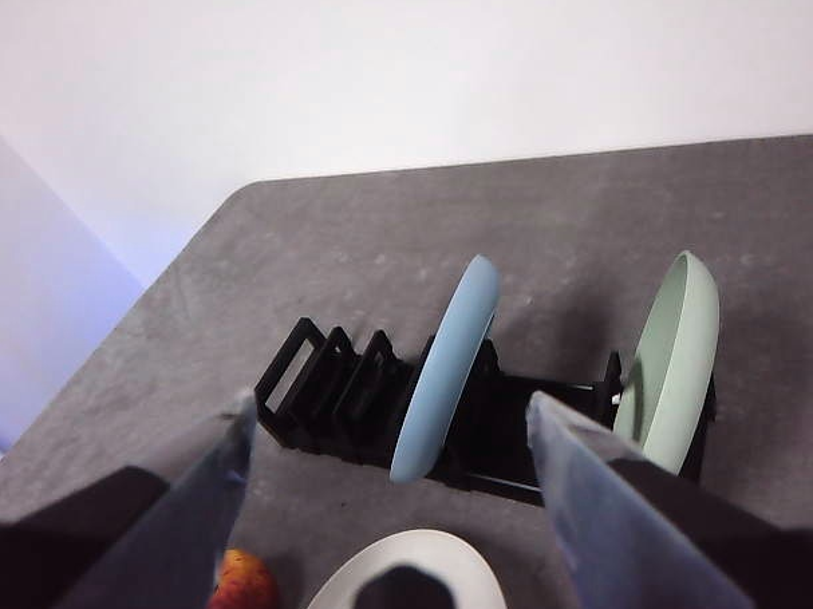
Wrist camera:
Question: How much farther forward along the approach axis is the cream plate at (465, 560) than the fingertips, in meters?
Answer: Estimated 0.240 m.

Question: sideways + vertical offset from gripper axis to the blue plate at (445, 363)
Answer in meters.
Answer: To line the gripper up with the blue plate at (445, 363) in its own frame, it should move 0.034 m to the right and 0.116 m down.

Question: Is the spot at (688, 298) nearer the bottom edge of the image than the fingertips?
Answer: No.

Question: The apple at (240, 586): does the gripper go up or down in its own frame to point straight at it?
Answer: In the gripper frame, pointing straight at the apple at (240, 586) requires the gripper to move down.

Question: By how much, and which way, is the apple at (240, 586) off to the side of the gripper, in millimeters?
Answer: Close to 121 mm to the left.

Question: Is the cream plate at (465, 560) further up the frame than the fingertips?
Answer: No.

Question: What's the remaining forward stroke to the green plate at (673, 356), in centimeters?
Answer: About 17.4 cm along the axis.

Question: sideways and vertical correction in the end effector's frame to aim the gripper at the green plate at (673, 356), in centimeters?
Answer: It's 14.9 cm to the right and 7.6 cm down.

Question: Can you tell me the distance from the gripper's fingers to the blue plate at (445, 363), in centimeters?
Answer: Around 27.0 cm, I'd say.

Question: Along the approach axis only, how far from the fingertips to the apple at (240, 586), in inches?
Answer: That'd be 9.8 in.

